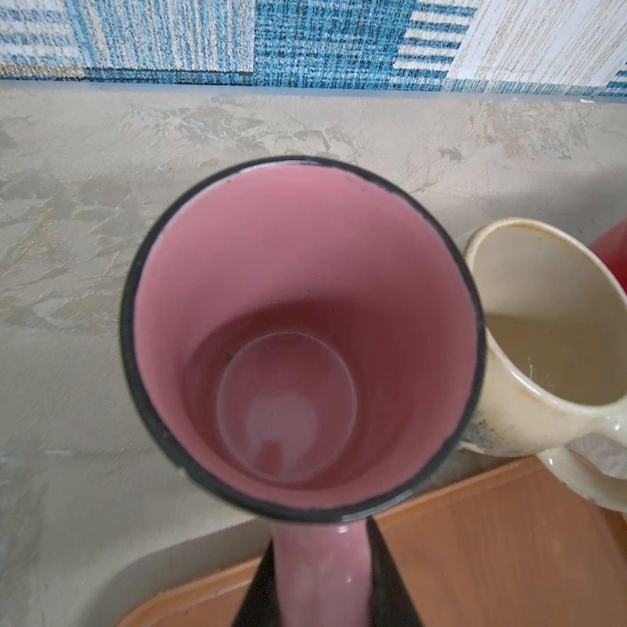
Q1. Would turning the camera right reduce the error in centring the cream mug?
A1. yes

Q2. With pixel columns counted from the left edge, is the centre column minus the tray at pixel x=509, y=554's column negative or positive?
A2. negative

Q3. If the camera had to face away from the tray at pixel x=509, y=554, which way would it rotate, right or left?
A3. left

